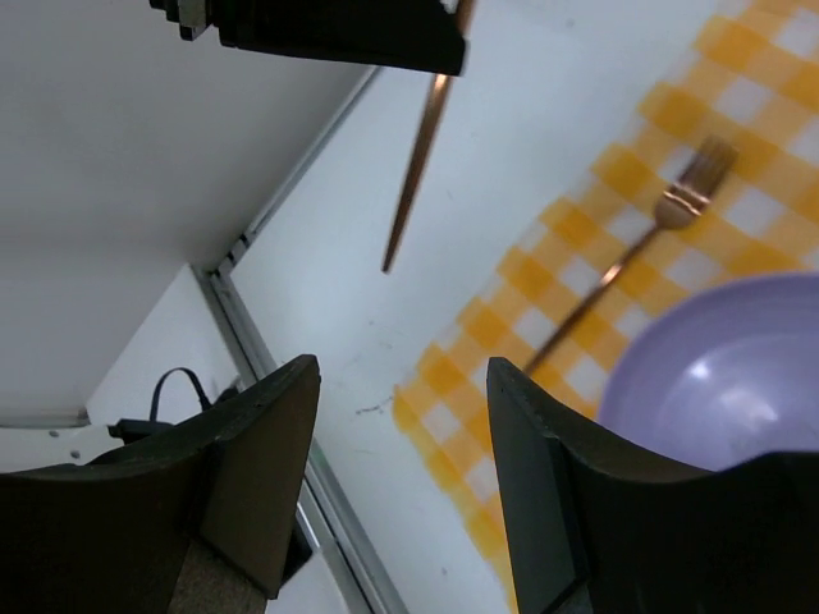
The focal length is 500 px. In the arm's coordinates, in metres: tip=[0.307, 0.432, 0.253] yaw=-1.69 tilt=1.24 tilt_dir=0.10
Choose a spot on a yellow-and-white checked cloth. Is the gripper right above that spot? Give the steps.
Yellow-and-white checked cloth: pixel (744, 86)
Spot straight below the gripper: (599, 419)
Error right in the picture ~ 0.115 m
Error up in the picture ~ 0.202 m
Picture right, in the arm's axes = (cos(yaw), sin(yaw)) = (cos(-1.69), sin(-1.69)) = (-0.119, -0.993)
Picture up, in the arm's axes = (-sin(yaw), cos(yaw)) = (0.993, -0.119)
Move = error right * picture right + error up * picture up = 0.115 * (-0.119, -0.993) + 0.202 * (0.993, -0.119) = (0.187, -0.138) m
Goal = tip + move = (0.307, 0.432) + (0.187, -0.138) = (0.494, 0.294) m
Distance to move = sqrt(0.187**2 + (-0.138)**2) = 0.232 m
Lined up (within 0.02 m)? 0.232 >= 0.02, so no
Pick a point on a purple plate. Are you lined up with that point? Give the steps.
Purple plate: pixel (714, 389)
Spot straight below the gripper: (599, 419)
Error right in the picture ~ 0.069 m
Error up in the picture ~ 0.013 m
Picture right, in the arm's axes = (cos(yaw), sin(yaw)) = (cos(-1.69), sin(-1.69)) = (-0.119, -0.993)
Picture up, in the arm's axes = (-sin(yaw), cos(yaw)) = (0.993, -0.119)
Move = error right * picture right + error up * picture up = 0.069 * (-0.119, -0.993) + 0.013 * (0.993, -0.119) = (0.005, -0.070) m
Goal = tip + move = (0.307, 0.432) + (0.005, -0.070) = (0.312, 0.362) m
Distance to move = sqrt(0.005**2 + (-0.070)**2) = 0.070 m
Lined up (within 0.02 m)? 0.070 >= 0.02, so no
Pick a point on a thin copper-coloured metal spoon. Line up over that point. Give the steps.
Thin copper-coloured metal spoon: pixel (442, 82)
Spot straight below the gripper: (599, 419)
Error right in the picture ~ 0.003 m
Error up in the picture ~ 0.117 m
Picture right, in the arm's axes = (cos(yaw), sin(yaw)) = (cos(-1.69), sin(-1.69)) = (-0.119, -0.993)
Picture up, in the arm's axes = (-sin(yaw), cos(yaw)) = (0.993, -0.119)
Move = error right * picture right + error up * picture up = 0.003 * (-0.119, -0.993) + 0.117 * (0.993, -0.119) = (0.116, -0.017) m
Goal = tip + move = (0.307, 0.432) + (0.116, -0.017) = (0.423, 0.415) m
Distance to move = sqrt(0.116**2 + (-0.017)**2) = 0.117 m
Lined up before moving (within 0.02 m)? 0.117 >= 0.02, so no
